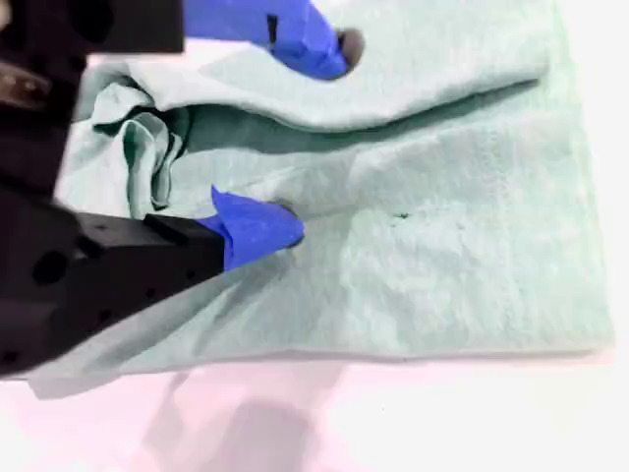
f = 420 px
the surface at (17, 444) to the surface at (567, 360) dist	24 centimeters
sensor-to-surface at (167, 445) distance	16 centimeters
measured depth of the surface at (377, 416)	13 centimeters
